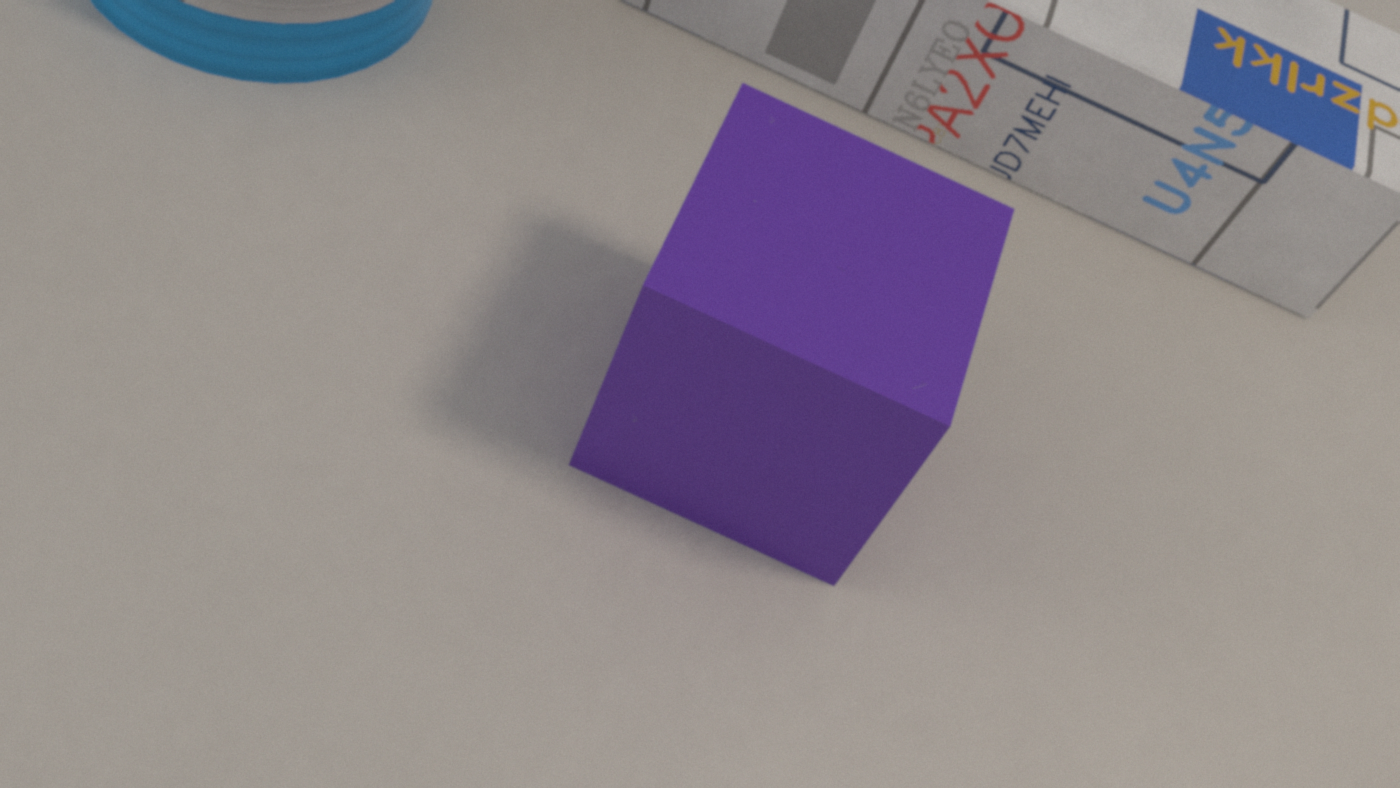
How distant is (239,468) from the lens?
254 mm

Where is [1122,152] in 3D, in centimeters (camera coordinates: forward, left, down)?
(32.8, -8.4, -4.8)

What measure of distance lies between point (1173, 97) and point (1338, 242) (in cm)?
4.6

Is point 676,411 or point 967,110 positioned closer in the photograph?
point 676,411

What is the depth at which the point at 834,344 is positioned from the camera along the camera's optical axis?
238 mm

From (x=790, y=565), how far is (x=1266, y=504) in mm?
100

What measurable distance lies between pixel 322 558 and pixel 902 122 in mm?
156

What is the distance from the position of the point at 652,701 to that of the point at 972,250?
3.35 inches

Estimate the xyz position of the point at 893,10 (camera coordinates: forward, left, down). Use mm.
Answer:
(321, -37, -74)

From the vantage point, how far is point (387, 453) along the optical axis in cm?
26.3

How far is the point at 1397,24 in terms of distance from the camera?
420mm

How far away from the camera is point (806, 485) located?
256mm

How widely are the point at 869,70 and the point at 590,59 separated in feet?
0.184

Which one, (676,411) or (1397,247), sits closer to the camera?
(676,411)

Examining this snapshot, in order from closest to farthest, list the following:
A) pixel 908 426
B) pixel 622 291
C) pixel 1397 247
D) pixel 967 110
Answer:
1. pixel 908 426
2. pixel 622 291
3. pixel 967 110
4. pixel 1397 247

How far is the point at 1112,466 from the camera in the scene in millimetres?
306

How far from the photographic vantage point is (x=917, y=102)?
33.5 centimetres

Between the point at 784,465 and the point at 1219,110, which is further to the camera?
the point at 1219,110

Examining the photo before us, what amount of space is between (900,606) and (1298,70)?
14.1 centimetres

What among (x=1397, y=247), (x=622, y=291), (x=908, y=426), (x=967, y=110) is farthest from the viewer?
(x=1397, y=247)

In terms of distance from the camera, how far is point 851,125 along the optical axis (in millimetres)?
339

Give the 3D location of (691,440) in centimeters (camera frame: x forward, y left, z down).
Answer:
(25.7, 0.1, 0.7)

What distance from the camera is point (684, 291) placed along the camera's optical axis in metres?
0.236
